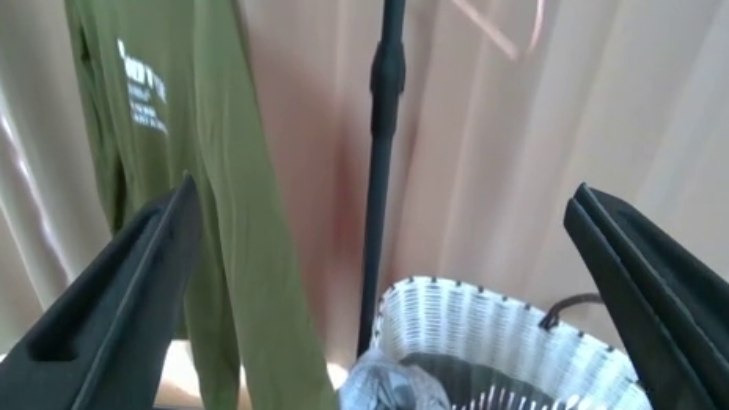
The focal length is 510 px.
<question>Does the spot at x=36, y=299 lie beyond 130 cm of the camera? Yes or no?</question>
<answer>no</answer>
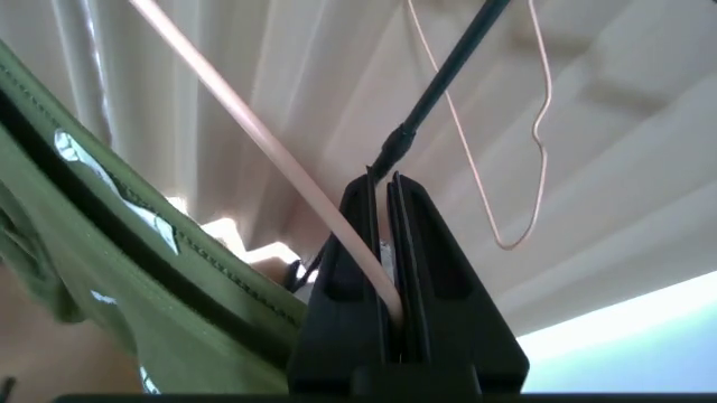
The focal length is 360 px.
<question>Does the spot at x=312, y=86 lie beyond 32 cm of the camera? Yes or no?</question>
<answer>yes</answer>
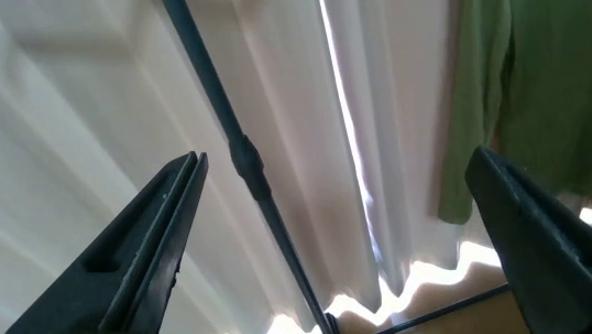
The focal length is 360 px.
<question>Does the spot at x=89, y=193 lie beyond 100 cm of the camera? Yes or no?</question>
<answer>no</answer>
